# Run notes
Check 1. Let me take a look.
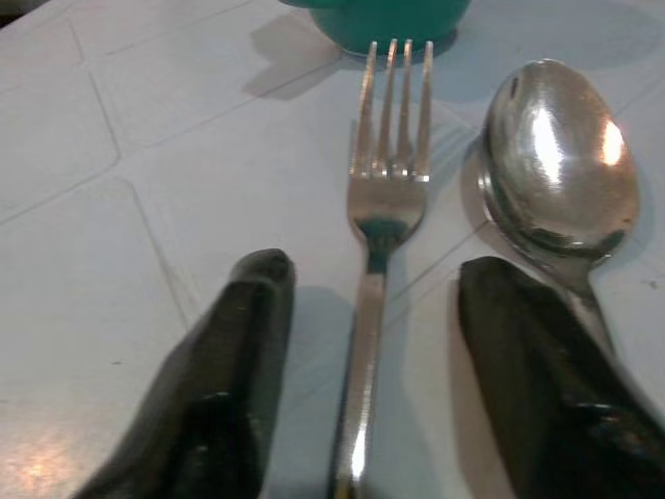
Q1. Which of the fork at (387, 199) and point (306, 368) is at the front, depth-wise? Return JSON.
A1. {"answer": "point (306, 368)"}

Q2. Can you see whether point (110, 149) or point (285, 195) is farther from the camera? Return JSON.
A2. {"answer": "point (110, 149)"}

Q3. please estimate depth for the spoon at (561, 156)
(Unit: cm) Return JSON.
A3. {"answer_cm": 11.0}

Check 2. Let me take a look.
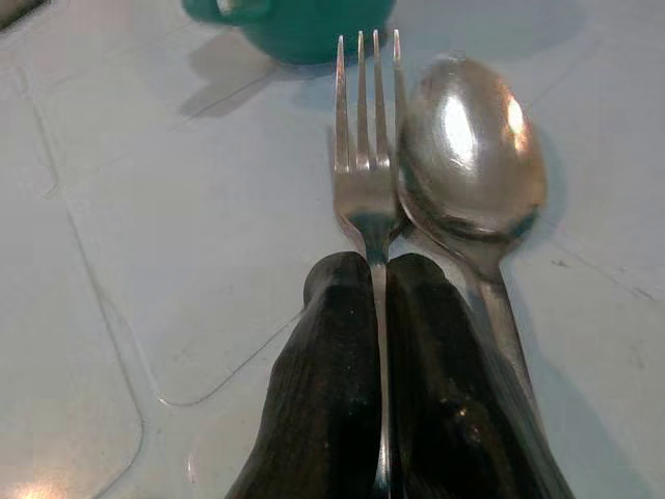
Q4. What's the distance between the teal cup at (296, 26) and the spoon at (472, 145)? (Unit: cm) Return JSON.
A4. {"answer_cm": 8.9}

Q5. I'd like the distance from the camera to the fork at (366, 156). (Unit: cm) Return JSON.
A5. {"answer_cm": 13.2}

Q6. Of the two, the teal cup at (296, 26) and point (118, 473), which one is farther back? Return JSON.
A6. {"answer": "teal cup at (296, 26)"}

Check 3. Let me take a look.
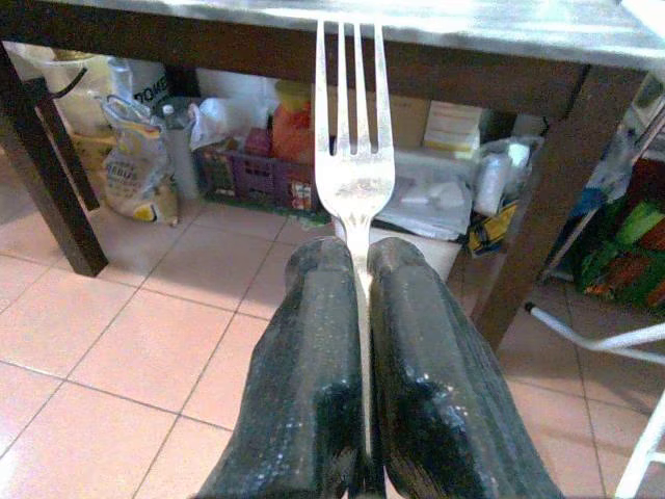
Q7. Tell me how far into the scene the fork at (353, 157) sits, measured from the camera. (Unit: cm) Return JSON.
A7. {"answer_cm": 12.5}

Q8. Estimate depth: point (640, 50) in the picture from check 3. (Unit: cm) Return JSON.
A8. {"answer_cm": 46.1}

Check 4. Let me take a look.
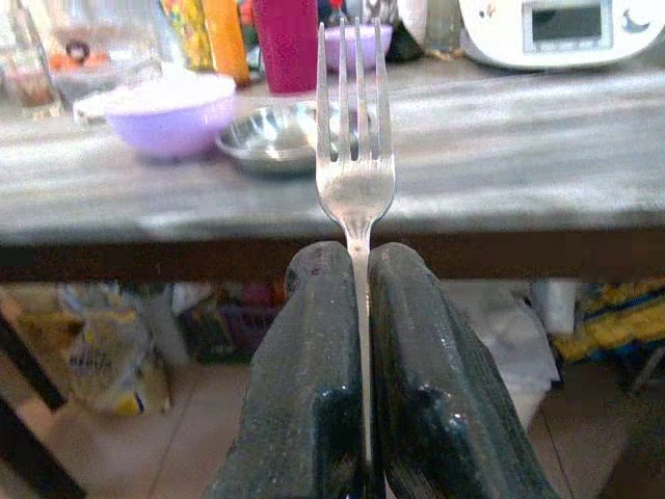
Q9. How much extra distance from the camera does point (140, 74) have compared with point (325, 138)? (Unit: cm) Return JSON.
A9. {"answer_cm": 56.2}

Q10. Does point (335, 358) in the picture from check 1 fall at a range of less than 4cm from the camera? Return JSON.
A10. {"answer": false}

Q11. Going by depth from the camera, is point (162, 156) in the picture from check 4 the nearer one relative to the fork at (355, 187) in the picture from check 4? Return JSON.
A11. {"answer": false}

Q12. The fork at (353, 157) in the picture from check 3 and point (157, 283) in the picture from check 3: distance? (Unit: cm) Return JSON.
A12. {"answer_cm": 109.3}

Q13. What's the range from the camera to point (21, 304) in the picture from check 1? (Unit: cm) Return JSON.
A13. {"answer_cm": 11.0}

